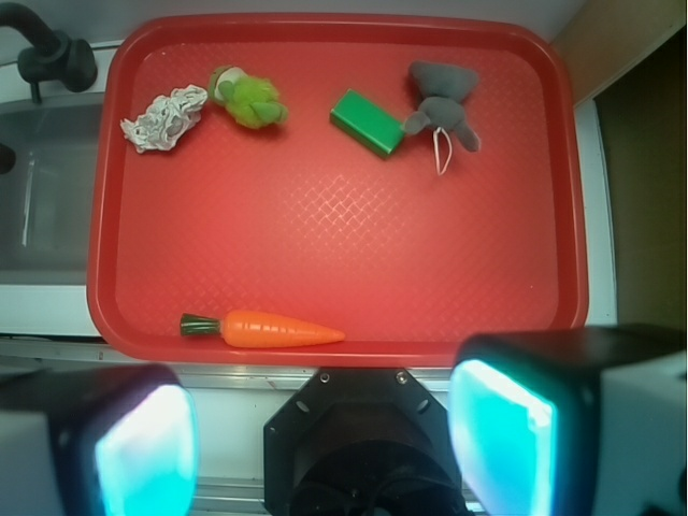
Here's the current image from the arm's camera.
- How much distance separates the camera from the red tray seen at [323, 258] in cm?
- About 29.5 centimetres
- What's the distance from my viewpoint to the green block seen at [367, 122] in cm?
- About 29.2 centimetres
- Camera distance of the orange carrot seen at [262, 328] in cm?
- About 27.1 centimetres
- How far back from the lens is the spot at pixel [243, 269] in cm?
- About 29.2 centimetres
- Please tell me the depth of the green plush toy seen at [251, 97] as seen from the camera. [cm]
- About 26.8 centimetres
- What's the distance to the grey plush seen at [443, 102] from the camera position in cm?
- About 27.6 centimetres
